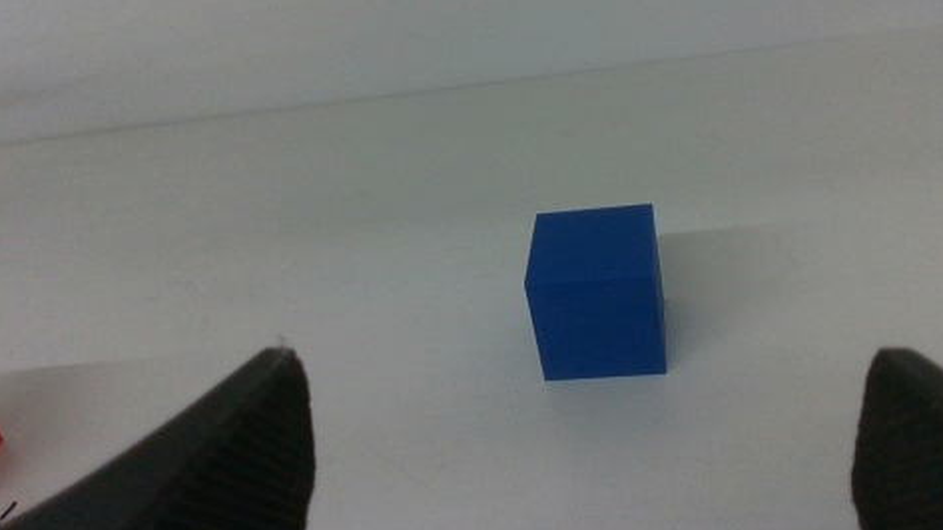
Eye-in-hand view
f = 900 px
**Question:** Where does the blue cube near <595, 291> sit laterally compared with the fingertips (inches)? Answer in JSON. Use signs: + is right.
**Answer:** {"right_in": 0.6}

**Question:** How far past the fingertips, in the pointing direction, is the blue cube near <595, 291> (inches)? Answer in JSON.
**Answer:** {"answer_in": 7.9}

